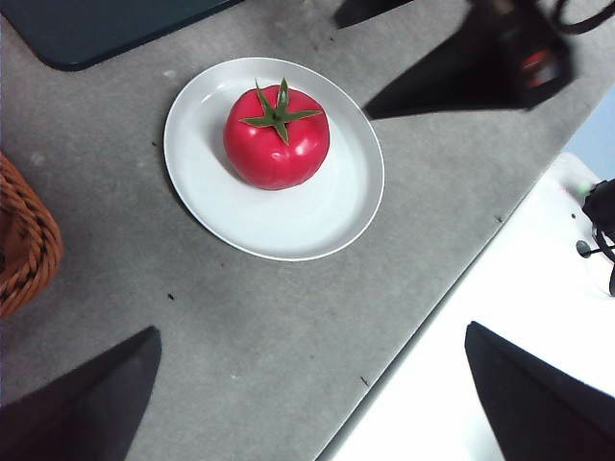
### Give the depth of the tomato located at (x=277, y=137) relative to the camera.
[A] 12.1 inches
[B] 22.3 inches
[C] 75.6 inches
[D] 41.0 inches
[A] 12.1 inches

### With the gripper opened to 7 inches, will the tomato located at (x=277, y=137) fit between the fingers?
[A] Yes
[B] No
[A] Yes

